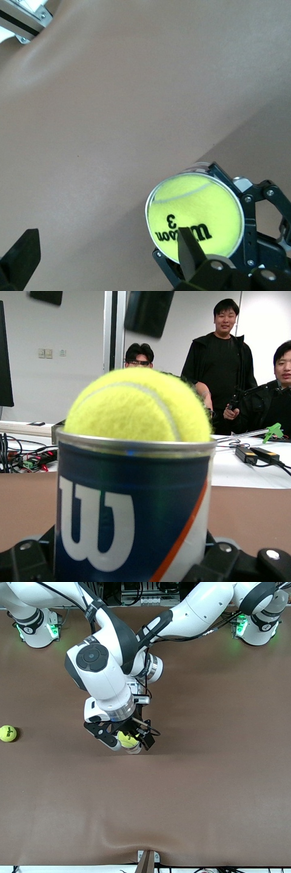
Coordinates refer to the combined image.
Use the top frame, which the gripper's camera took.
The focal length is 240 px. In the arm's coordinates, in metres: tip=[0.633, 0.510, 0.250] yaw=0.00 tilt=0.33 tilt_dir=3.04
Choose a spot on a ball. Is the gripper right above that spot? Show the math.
Ball: pixel (196, 223)
Going straight down, the gripper lands at: (164, 169)
Error right in the image: about 0.058 m
Error up in the image: about -0.004 m
Image right, in the arm's axes = (cos(yaw), sin(yaw)) = (cos(0.00), sin(0.00)) = (1.000, 0.000)
Image up, in the arm's axes = (-sin(yaw), cos(yaw)) = (0.000, 1.000)
Move = error right * image right + error up * image up = 0.058 * (1.000, 0.000) + (-0.004) * (0.000, 1.000) = (0.058, -0.004) m
New position = tip + move = (0.633, 0.510) + (0.058, -0.004) = (0.691, 0.506) m
Length of the move = sqrt(0.058^2 + (-0.004)^2) = 0.058 m
Lined up (within 0.02 m)? 0.058 >= 0.02, so no
